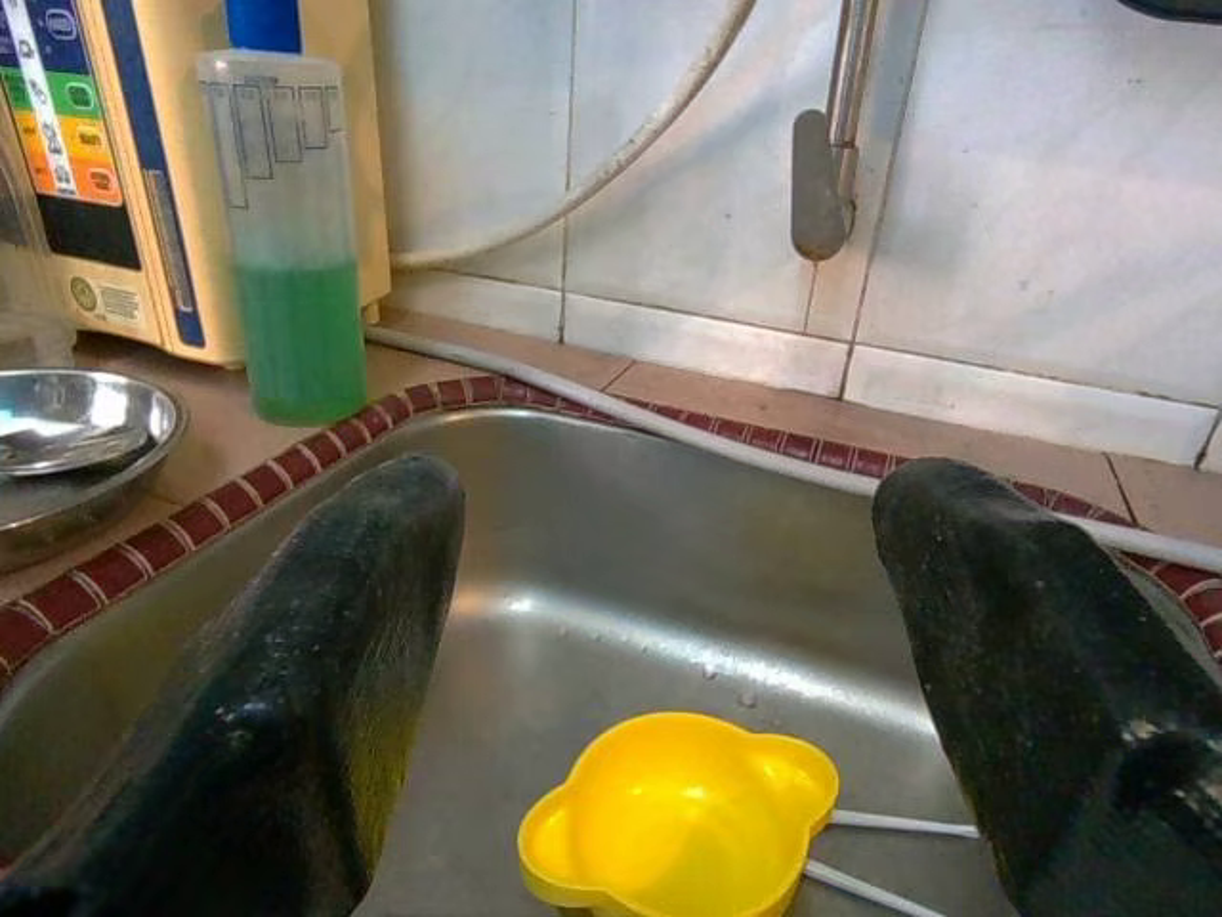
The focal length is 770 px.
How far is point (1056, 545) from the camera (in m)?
0.071
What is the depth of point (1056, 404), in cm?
42.8
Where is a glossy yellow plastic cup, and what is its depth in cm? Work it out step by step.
Location: (680, 810)
Edge pixels: (526, 813), (831, 813)
Apparent span = 831 - 526 = 305 px
True span ≈ 13.2 cm
Distance from the camera = focal length · true span / apparent span = 770 · 13.2 / 305 = 33.3 cm
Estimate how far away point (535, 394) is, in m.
0.459
